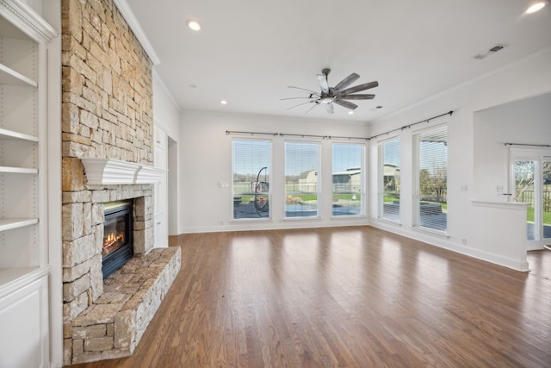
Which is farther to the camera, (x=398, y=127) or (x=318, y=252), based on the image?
(x=398, y=127)

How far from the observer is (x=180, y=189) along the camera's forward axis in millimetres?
5520

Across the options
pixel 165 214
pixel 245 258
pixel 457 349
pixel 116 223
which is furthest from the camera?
pixel 165 214

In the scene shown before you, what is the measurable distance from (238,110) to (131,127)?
11.2 ft

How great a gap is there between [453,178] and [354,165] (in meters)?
2.72

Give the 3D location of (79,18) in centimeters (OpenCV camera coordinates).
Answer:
(-149, -126, 166)

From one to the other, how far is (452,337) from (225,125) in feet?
18.5

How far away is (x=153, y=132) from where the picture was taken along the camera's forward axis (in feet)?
11.5

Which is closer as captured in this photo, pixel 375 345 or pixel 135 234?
pixel 375 345

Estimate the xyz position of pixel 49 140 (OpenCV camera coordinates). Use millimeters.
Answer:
(-1588, -302, 1536)

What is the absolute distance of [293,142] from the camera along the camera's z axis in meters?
6.25

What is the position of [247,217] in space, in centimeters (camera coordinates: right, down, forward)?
(-77, 93, 602)

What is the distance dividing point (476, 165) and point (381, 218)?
273cm

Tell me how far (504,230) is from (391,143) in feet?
10.4

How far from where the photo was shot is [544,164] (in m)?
4.50

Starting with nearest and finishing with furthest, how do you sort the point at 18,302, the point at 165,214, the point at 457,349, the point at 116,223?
the point at 18,302, the point at 457,349, the point at 116,223, the point at 165,214

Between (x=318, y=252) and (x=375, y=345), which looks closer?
(x=375, y=345)

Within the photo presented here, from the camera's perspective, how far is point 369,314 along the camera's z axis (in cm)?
219

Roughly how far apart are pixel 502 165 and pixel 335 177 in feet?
11.5

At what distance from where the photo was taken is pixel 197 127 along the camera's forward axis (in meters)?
5.64

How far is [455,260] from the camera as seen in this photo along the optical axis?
3.73m

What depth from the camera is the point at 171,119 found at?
4809 mm

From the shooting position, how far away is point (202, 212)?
5.69 m
